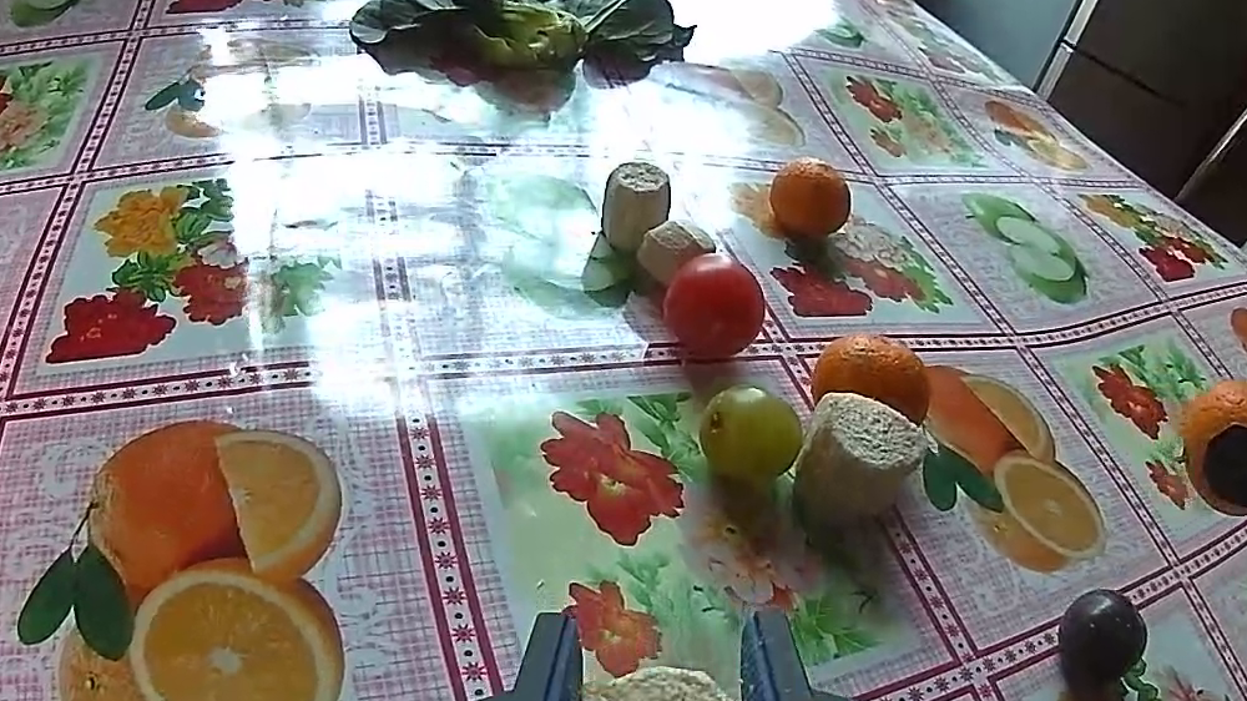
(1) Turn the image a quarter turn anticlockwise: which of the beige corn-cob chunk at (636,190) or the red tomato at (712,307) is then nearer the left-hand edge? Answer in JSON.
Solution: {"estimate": "the beige corn-cob chunk"}
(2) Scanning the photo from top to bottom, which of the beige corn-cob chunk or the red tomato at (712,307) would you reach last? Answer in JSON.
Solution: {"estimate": "the red tomato"}
